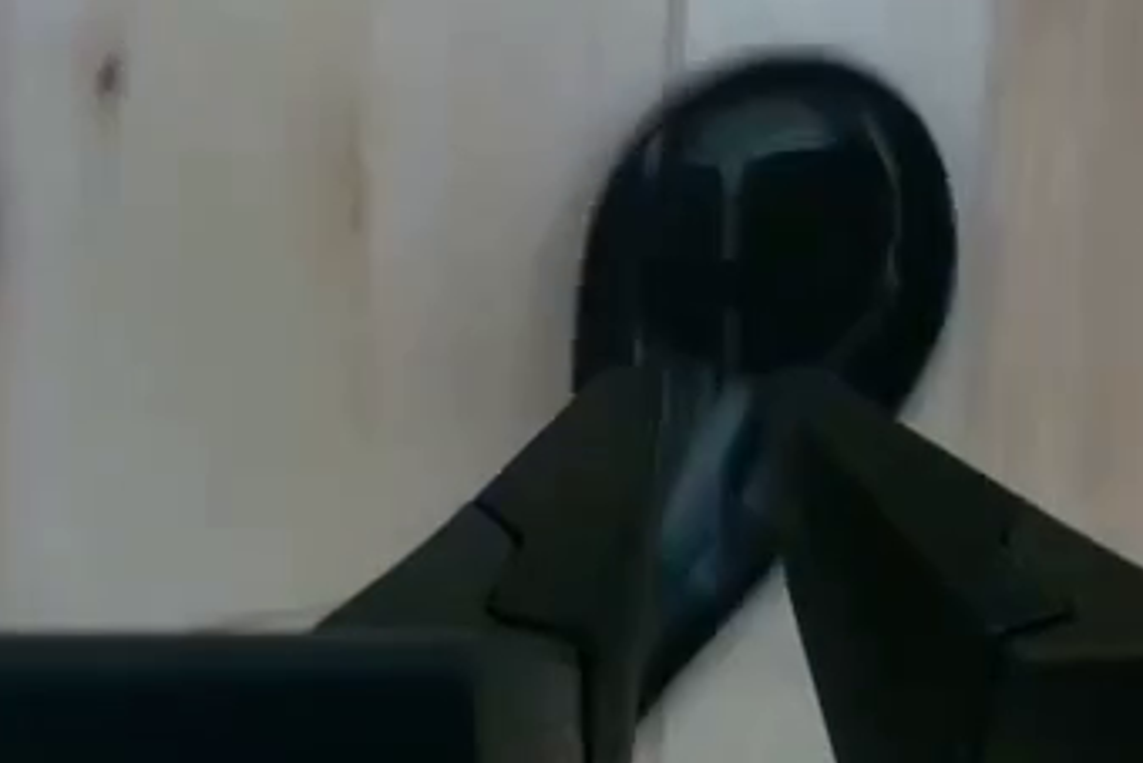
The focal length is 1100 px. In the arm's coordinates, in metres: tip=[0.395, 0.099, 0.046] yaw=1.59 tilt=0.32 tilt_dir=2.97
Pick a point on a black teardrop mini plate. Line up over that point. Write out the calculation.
Black teardrop mini plate: pixel (758, 236)
Spot straight below the gripper: (671, 355)
Error right in the picture ~ 0.011 m
Error up in the picture ~ 0.016 m
Picture right, in the arm's axes = (cos(yaw), sin(yaw)) = (cos(1.59), sin(1.59)) = (-0.019, 1.000)
Picture up, in the arm's axes = (-sin(yaw), cos(yaw)) = (-1.000, -0.019)
Move = error right * picture right + error up * picture up = 0.011 * (-0.019, 1.000) + 0.016 * (-1.000, -0.019) = (-0.016, 0.011) m
New position = tip + move = (0.395, 0.099) + (-0.016, 0.011) = (0.379, 0.110) m
Length of the move = sqrt((-0.016)**2 + 0.011**2) = 0.019 m
Lined up before the move (within 0.02 m)? 0.019 < 0.02, so yes
